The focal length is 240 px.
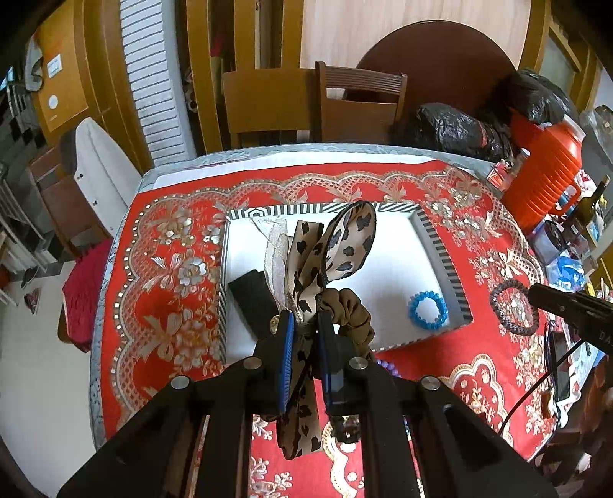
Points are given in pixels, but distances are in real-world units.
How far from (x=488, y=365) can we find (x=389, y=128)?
0.95 metres

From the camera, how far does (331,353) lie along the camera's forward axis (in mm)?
84

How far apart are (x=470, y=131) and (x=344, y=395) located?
1.04 metres

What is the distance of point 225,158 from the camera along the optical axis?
495 millimetres

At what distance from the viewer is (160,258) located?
1.083 feet

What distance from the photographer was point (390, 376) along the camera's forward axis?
0.230 ft

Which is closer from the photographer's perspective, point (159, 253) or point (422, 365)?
point (422, 365)

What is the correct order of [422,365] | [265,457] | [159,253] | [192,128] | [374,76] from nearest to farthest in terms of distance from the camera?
[265,457] → [422,365] → [159,253] → [374,76] → [192,128]

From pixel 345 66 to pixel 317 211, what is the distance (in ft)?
3.06

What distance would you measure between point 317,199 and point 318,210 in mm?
63

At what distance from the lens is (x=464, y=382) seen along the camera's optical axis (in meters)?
0.24

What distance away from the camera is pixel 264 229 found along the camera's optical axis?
368 millimetres

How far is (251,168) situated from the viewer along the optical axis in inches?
18.51

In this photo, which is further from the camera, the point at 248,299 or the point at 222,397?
the point at 248,299

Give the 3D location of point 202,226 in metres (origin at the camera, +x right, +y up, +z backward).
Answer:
(-0.178, 0.053, -0.372)

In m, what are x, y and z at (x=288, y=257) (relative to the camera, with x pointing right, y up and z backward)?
(-0.010, 0.000, -0.132)

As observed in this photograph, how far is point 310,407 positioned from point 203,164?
53.4cm

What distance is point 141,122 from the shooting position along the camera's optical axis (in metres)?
0.70

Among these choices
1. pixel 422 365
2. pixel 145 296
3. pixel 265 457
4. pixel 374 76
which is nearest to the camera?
pixel 265 457

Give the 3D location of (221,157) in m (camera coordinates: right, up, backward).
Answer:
(-0.202, 0.235, -0.497)

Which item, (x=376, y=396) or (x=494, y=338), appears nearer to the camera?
(x=376, y=396)

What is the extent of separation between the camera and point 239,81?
68.0cm

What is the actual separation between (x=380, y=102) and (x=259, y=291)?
98.7cm
